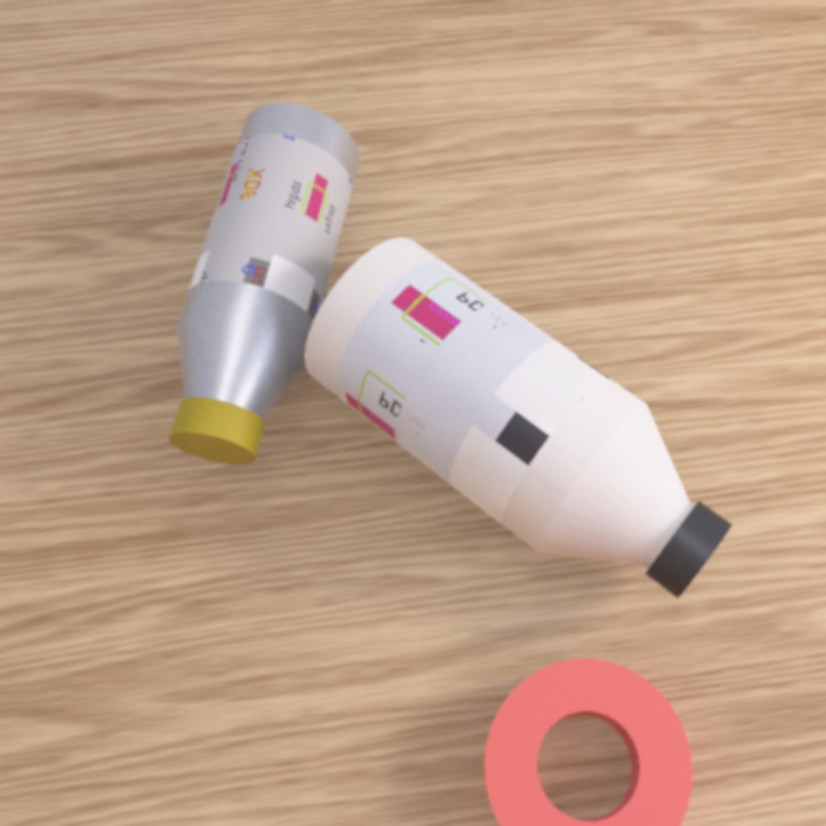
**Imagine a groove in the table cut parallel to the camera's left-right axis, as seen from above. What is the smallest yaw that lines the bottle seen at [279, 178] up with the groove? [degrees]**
approximately 79°

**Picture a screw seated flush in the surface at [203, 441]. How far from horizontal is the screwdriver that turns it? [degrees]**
approximately 1°

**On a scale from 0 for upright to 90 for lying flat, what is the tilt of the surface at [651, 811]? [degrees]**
approximately 90°

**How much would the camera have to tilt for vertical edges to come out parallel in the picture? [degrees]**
approximately 66°

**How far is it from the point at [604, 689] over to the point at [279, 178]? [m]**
approximately 0.21 m

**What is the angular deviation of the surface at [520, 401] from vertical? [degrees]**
approximately 83°

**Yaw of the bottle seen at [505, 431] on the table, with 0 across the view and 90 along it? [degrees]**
approximately 41°

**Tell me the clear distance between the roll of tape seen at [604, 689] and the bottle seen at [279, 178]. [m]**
approximately 0.12 m

